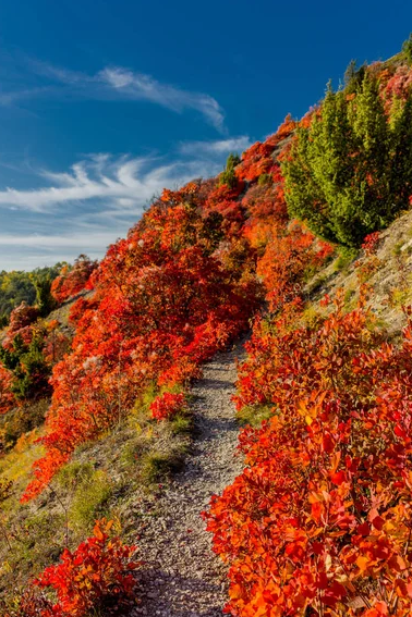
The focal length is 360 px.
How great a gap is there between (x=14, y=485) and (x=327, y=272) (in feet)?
48.9

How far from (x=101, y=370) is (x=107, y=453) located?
533cm

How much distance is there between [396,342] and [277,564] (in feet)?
20.0

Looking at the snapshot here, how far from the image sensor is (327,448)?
2828 millimetres

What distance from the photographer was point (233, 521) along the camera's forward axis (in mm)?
4726

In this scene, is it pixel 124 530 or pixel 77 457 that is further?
pixel 77 457

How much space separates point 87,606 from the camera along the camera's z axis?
447cm

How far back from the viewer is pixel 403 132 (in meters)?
13.3

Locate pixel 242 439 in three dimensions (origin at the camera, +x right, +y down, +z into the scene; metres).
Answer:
(0.54, 1.95, 5.30)

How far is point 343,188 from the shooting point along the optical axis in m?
13.8

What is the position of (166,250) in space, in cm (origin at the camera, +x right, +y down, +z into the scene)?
(-207, -300, 1857)

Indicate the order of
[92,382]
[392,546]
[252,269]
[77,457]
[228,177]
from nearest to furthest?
[392,546], [77,457], [92,382], [252,269], [228,177]

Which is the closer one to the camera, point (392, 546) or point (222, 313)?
point (392, 546)

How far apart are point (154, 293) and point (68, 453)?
25.9ft

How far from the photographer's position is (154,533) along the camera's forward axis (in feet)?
20.1

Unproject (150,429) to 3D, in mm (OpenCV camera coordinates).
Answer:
(-1440, 3162, 9280)

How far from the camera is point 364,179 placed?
1364 centimetres

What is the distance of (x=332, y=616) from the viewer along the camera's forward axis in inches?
105

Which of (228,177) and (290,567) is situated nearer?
(290,567)

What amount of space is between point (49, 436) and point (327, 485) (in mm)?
10656

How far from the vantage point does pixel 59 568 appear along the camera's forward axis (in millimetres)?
4511

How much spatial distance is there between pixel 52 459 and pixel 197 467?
4974 millimetres

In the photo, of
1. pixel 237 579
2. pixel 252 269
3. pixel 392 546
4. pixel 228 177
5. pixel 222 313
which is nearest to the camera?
pixel 392 546
